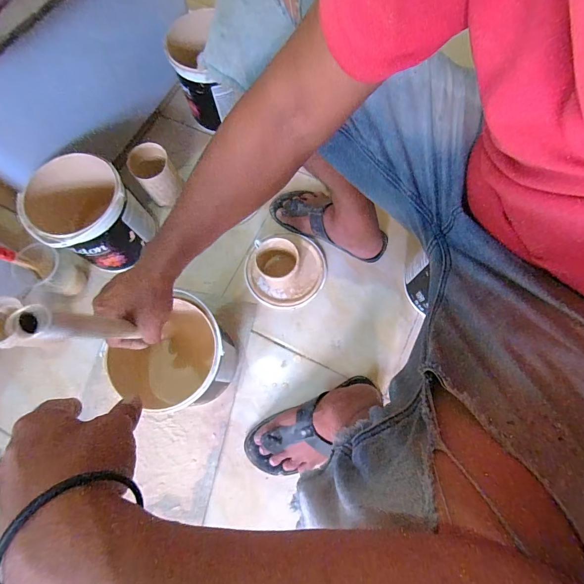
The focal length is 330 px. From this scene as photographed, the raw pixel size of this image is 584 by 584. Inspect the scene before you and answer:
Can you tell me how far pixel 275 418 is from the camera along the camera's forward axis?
0.637 metres

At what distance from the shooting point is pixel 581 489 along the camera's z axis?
194mm

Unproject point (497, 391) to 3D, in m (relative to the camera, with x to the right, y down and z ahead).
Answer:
(0.147, 0.071, 0.237)

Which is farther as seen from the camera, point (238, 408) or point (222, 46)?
point (238, 408)

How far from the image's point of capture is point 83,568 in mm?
136

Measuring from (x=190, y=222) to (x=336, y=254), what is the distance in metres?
0.445

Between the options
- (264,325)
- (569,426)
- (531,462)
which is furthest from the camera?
(264,325)

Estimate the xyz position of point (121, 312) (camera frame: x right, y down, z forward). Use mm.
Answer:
(-202, 24, 394)

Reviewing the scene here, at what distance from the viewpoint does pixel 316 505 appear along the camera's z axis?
10.63 inches

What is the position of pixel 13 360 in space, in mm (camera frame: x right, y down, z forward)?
(-589, 145, 703)

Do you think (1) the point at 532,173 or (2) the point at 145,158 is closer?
(1) the point at 532,173

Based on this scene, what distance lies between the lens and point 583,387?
24.0 cm

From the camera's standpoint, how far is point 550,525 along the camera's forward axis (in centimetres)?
17.3

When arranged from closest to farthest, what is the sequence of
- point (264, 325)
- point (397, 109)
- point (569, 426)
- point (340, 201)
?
point (569, 426) < point (397, 109) < point (340, 201) < point (264, 325)

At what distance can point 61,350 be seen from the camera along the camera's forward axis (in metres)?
0.704

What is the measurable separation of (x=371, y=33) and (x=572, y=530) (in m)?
0.323

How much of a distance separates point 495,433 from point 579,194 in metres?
0.160

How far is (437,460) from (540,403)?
0.287 ft

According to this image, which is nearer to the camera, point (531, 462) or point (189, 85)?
point (531, 462)

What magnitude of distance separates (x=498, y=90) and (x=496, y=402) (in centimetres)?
21.2

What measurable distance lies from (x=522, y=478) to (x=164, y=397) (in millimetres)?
565

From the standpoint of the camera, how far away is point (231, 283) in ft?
2.452

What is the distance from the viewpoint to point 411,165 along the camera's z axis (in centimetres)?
42.1
